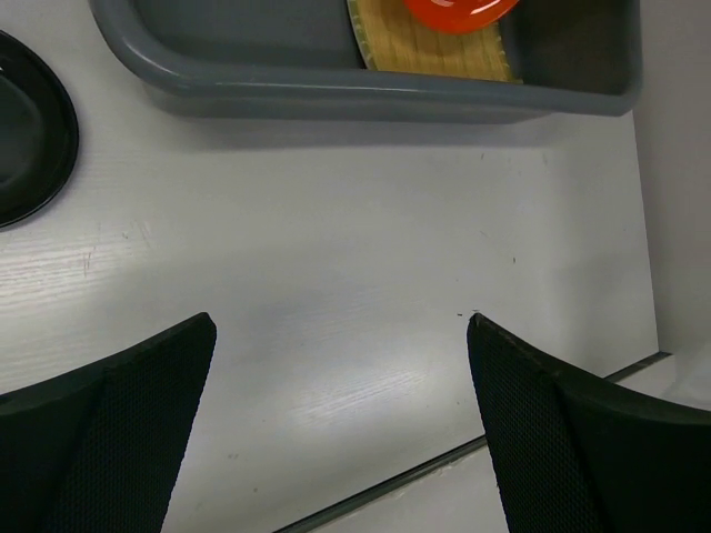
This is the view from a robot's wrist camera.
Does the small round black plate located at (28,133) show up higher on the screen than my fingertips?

yes

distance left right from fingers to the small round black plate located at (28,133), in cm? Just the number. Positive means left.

23.6

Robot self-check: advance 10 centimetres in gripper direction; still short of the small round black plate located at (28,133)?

yes

